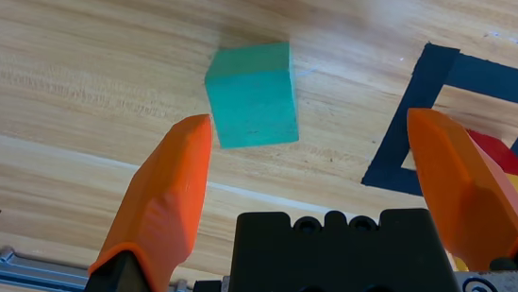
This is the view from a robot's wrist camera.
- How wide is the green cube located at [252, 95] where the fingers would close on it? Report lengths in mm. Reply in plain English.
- roughly 41 mm
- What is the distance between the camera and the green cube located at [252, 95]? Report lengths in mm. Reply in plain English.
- 175 mm.
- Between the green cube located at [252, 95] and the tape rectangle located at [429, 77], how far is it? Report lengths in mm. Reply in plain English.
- 107 mm
